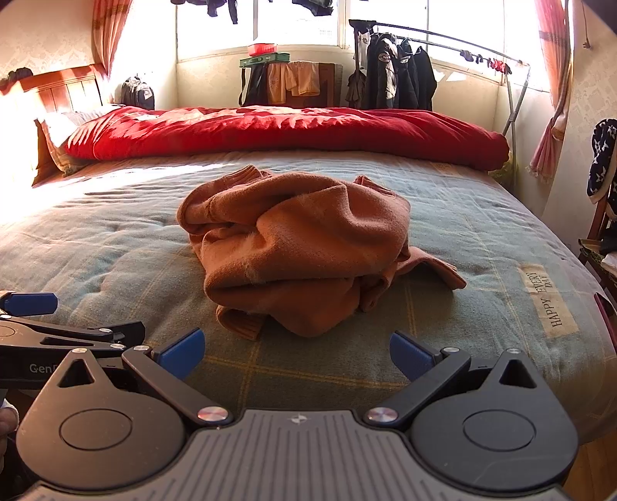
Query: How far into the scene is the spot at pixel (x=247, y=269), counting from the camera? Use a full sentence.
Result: Measured from the camera, the spot at pixel (x=247, y=269) is 8.8 in away.
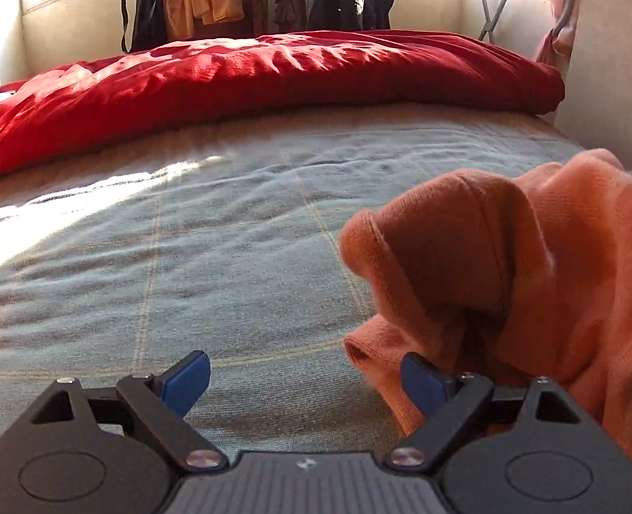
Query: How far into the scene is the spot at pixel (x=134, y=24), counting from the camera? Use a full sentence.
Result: Measured from the camera, the spot at pixel (x=134, y=24) is 47.3 in away.
